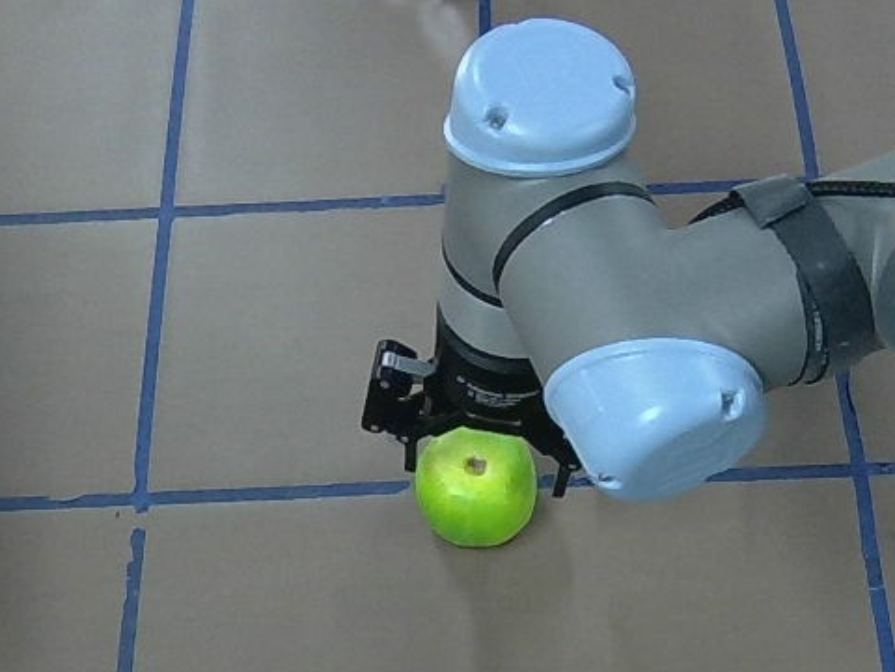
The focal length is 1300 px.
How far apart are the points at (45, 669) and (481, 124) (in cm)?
50.5
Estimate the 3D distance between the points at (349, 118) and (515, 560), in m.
0.396
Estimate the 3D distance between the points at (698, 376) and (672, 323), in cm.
2.4
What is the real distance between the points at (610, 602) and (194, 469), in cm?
30.1
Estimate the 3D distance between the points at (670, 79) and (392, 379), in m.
0.450
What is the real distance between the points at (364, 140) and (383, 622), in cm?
39.4
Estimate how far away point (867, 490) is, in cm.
86.7
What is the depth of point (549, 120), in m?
0.515
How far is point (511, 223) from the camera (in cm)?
53.2
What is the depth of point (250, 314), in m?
0.950
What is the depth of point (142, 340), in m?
0.947
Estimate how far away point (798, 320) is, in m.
0.504
